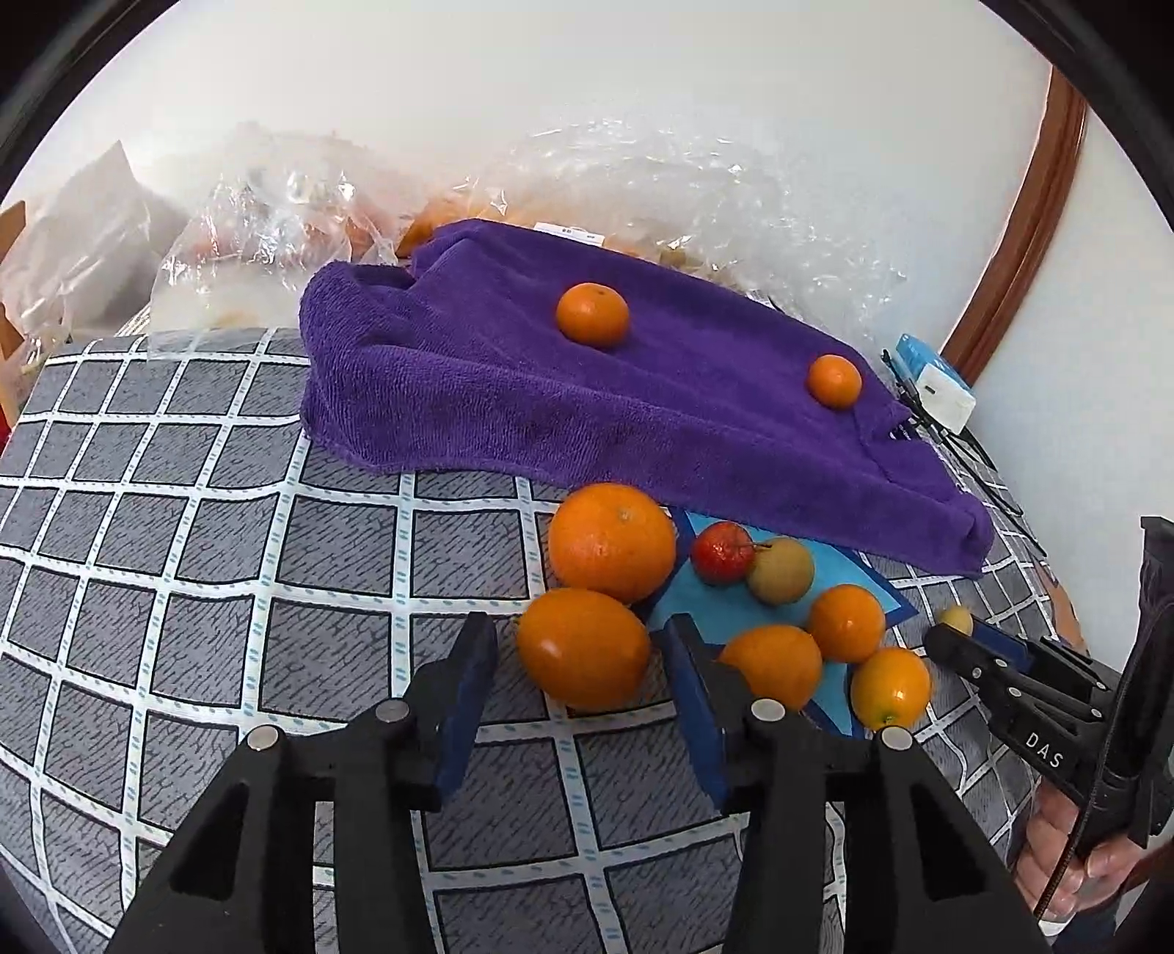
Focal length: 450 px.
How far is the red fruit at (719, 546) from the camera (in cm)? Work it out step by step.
Real size ≈ 2.2 cm
Edges: (712, 524), (732, 583)
Size in pixels = √((732 − 712)² + (583 − 524)²) = 62 px
Depth = focal length × real size / size in pixels = 450 × 2.2 / 62 = 16.0 cm
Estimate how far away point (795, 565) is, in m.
0.149
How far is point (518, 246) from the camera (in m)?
0.267
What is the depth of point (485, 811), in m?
0.090
